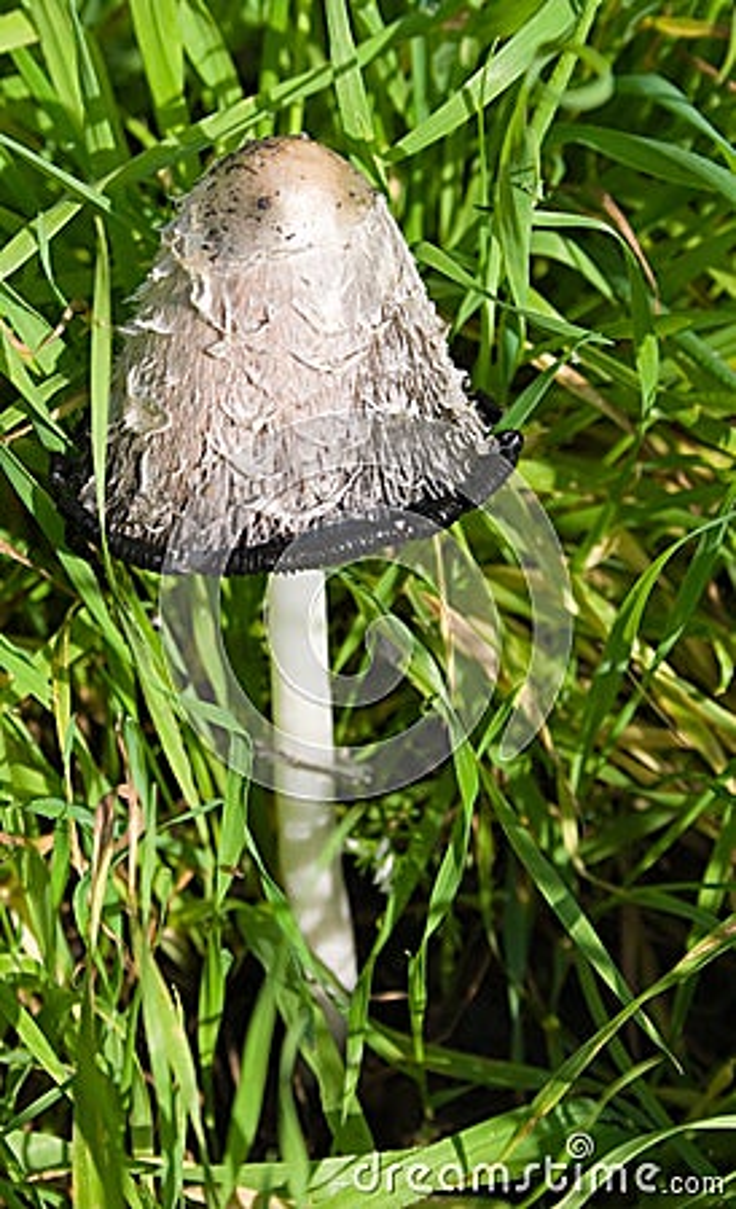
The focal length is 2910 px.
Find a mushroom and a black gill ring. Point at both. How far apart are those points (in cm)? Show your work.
Mushroom: at (291, 436), depth ≈ 47.9 cm
Black gill ring: at (299, 544), depth ≈ 48.3 cm
Offset across the image ≈ 1.8 cm
Depth offset = 48.3 - 47.9 = 0.4 cm
Total distance = sqrt(offset across the image^2 + depth offset^2) = sqrt(1.8^2 + 0.4^2) = 1.8 cm
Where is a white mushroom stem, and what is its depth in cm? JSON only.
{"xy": [307, 769], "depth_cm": 56.0}
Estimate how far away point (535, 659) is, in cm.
59.4
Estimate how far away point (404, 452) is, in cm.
49.2
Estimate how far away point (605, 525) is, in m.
0.588
